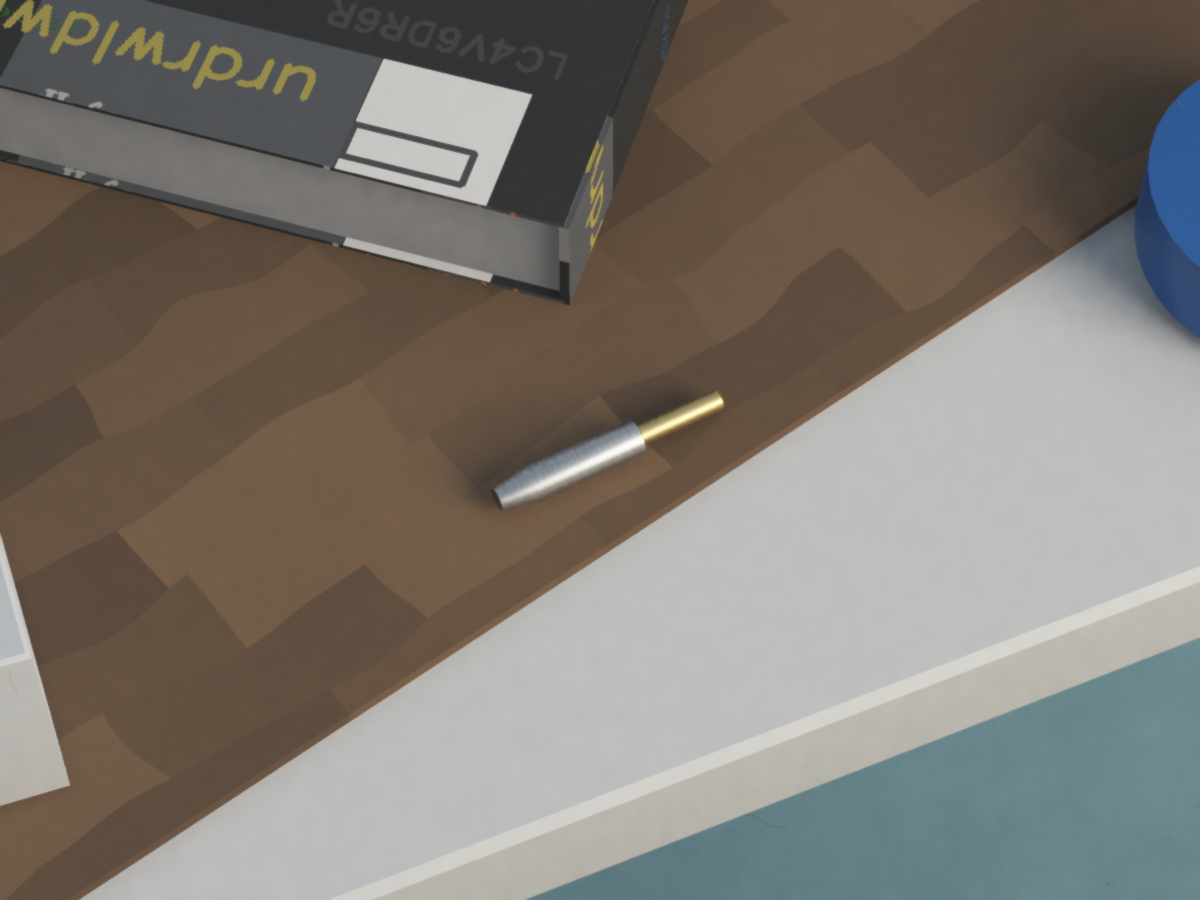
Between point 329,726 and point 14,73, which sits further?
point 14,73

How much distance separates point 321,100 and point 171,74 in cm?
3.0

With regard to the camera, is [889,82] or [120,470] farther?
[889,82]

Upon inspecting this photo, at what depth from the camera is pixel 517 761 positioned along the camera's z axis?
0.560 meters

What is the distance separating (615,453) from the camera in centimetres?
58.5

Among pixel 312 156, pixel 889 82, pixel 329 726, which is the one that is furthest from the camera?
pixel 889 82

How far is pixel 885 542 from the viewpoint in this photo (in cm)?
58.5

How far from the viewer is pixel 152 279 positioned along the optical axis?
614mm

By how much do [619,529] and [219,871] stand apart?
0.317 ft

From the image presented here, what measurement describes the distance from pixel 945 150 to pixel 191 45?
0.149m

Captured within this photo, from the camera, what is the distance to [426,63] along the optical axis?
0.611 metres

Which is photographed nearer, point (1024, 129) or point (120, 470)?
point (120, 470)

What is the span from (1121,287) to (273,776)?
0.624 feet

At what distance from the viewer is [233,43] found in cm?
61.4

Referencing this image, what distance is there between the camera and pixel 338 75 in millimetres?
609

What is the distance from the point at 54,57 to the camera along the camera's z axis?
612 mm

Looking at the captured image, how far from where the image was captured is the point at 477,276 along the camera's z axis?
61.3 centimetres

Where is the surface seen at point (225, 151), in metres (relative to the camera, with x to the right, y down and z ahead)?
(-0.071, -0.057, 0.607)

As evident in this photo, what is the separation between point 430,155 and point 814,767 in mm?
135

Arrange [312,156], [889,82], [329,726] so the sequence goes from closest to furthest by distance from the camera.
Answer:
[329,726] → [312,156] → [889,82]

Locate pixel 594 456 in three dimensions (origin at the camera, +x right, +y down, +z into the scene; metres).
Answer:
(-0.001, 0.001, 0.584)

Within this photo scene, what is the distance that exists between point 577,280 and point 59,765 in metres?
0.140

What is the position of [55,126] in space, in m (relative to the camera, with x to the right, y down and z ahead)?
(-0.105, -0.063, 0.617)
